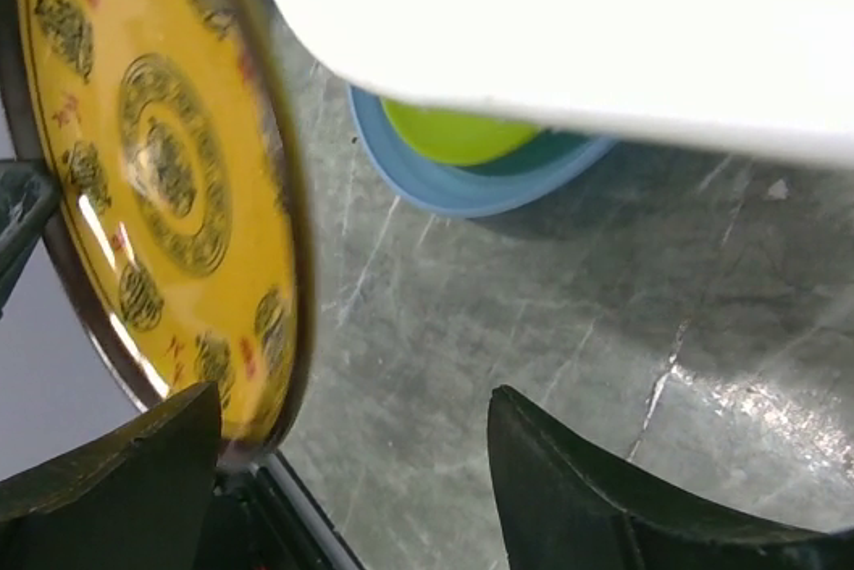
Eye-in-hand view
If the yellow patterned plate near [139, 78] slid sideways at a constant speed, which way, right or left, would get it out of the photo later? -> Right
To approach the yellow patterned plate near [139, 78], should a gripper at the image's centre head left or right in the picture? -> Left
